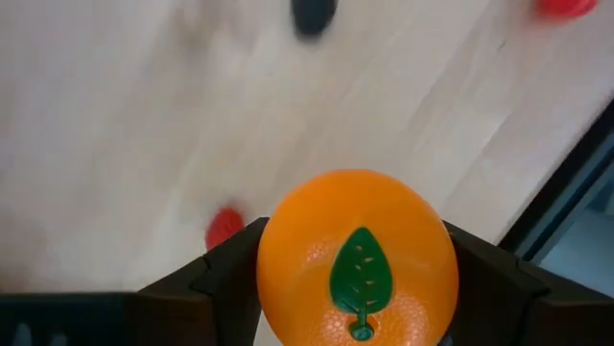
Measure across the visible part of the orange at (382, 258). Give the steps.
Actual size ≈ 4.7 cm
Edges: (258, 258), (455, 258)
Size in the image = 455 - 258 = 197 px
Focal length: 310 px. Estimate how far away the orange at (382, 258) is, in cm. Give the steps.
Depth = focal length × actual size / size in the image = 310 × 4.7 / 197 = 7.4 cm
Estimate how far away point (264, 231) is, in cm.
8.2
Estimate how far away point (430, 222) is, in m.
0.075
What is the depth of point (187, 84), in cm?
15.6
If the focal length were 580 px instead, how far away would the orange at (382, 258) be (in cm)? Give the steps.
Depth = focal length × actual size / size in the image = 580 × 4.7 / 197 = 13.8 cm
